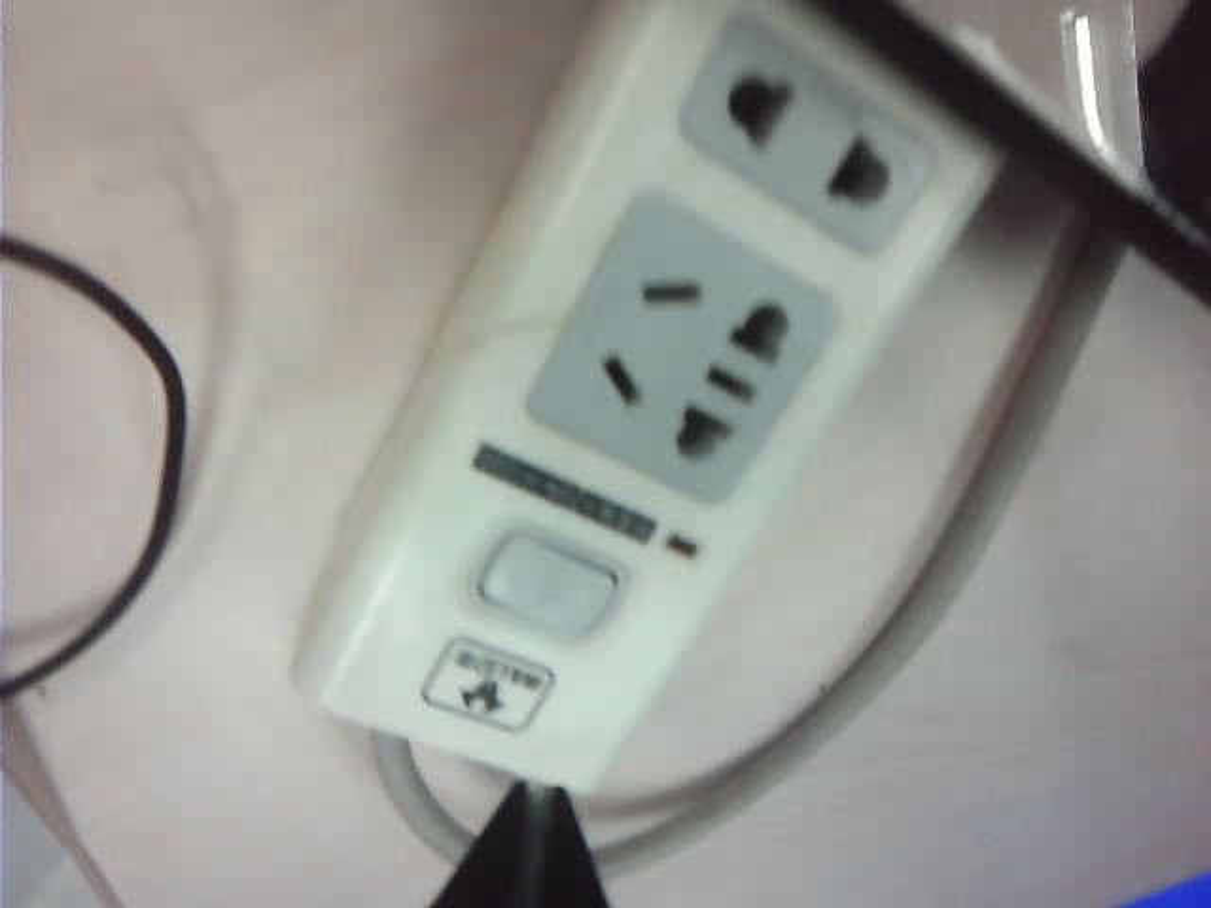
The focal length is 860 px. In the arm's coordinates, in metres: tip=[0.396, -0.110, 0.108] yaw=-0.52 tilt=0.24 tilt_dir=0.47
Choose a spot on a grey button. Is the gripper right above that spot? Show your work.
Grey button: pixel (536, 581)
Where the gripper would land: (528, 626)
Offset right in the image ≈ 0.001 m
Offset up in the image ≈ 0.008 m
Image right, in the arm's axes = (cos(yaw), sin(yaw)) = (cos(-0.52), sin(-0.52)) = (0.868, -0.497)
Image up, in the arm's axes = (-sin(yaw), cos(yaw)) = (0.497, 0.868)
Move = offset right · image right + offset up · image up = 0.001 · (0.868, -0.497) + 0.008 · (0.497, 0.868) = (0.005, 0.006) m
New position = tip + move = (0.396, -0.110) + (0.005, 0.006) = (0.401, -0.104) m
Distance to move = √(0.005² + 0.006²) = 0.008 m
Lined up (within 0.02 m)? 0.008 < 0.02, so yes
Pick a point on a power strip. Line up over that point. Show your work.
Power strip: pixel (729, 216)
Where the gripper would land: (528, 626)
Offset right in the image ≈ 0.027 m
Offset up in the image ≈ 0.062 m
Image right, in the arm's axes = (cos(yaw), sin(yaw)) = (cos(-0.52), sin(-0.52)) = (0.868, -0.497)
Image up, in the arm's axes = (-sin(yaw), cos(yaw)) = (0.497, 0.868)
Move = offset right · image right + offset up · image up = 0.027 · (0.868, -0.497) + 0.062 · (0.497, 0.868) = (0.054, 0.040) m
New position = tip + move = (0.396, -0.110) + (0.054, 0.040) = (0.450, -0.070) m
Distance to move = √(0.054² + 0.040²) = 0.067 m
Lined up to begin with (within 0.02 m)? 0.067 ≥ 0.02, so no
